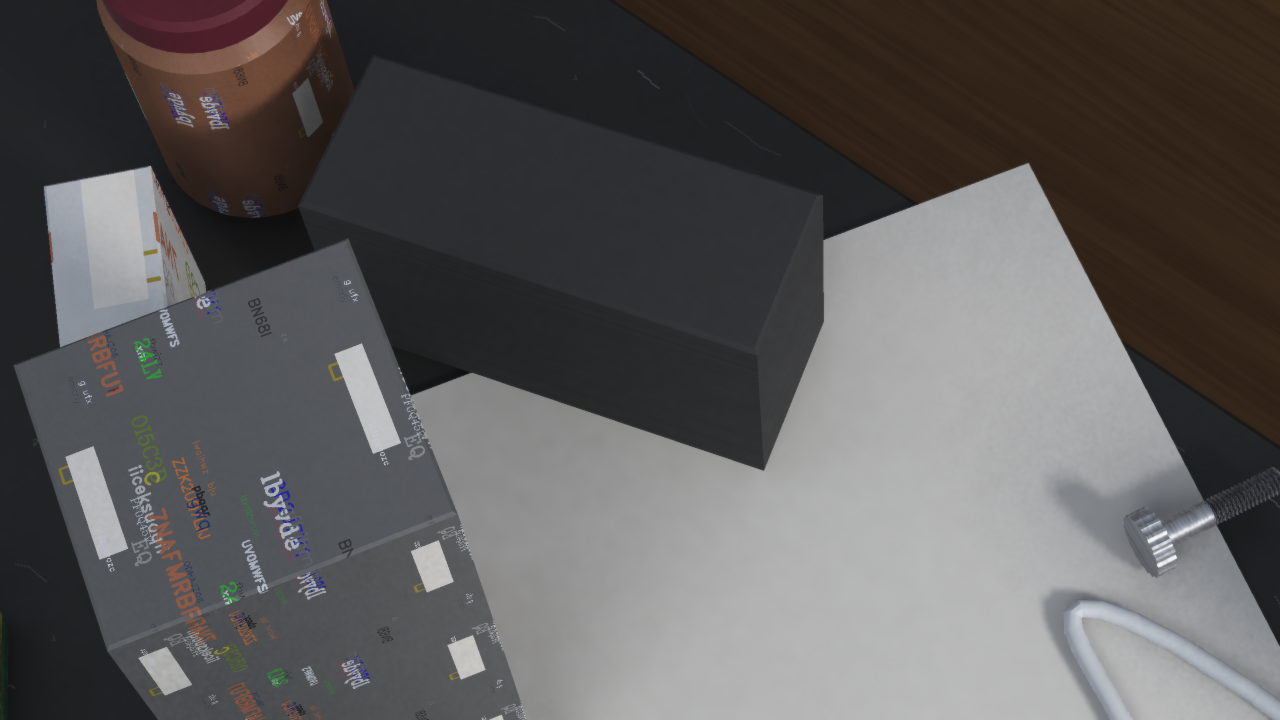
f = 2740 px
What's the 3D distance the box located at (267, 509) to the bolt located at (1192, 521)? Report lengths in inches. 11.9 inches
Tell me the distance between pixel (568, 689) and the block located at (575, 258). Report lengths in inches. 4.9 inches
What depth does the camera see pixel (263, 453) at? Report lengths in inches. 22.7 inches
